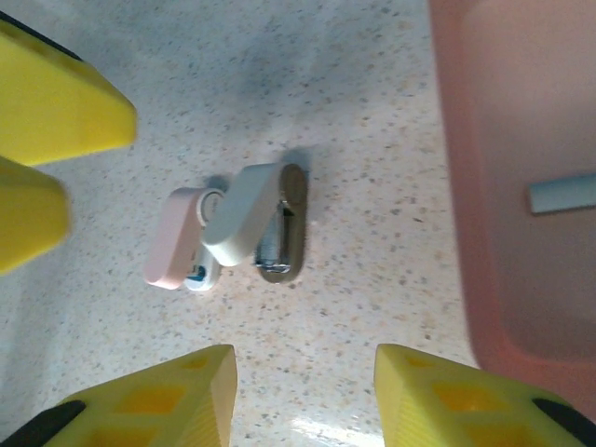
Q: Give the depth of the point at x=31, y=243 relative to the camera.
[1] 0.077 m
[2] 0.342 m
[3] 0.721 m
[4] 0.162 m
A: [1] 0.077 m
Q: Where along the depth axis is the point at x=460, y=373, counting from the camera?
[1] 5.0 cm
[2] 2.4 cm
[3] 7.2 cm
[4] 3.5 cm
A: [3] 7.2 cm
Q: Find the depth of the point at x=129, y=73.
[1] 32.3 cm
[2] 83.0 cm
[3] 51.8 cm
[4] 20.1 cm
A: [1] 32.3 cm
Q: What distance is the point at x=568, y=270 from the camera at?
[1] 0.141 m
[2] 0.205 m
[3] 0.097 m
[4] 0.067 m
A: [1] 0.141 m
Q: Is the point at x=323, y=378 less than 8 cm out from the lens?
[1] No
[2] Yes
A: [1] No
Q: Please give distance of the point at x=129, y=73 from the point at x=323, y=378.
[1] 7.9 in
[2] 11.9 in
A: [2] 11.9 in
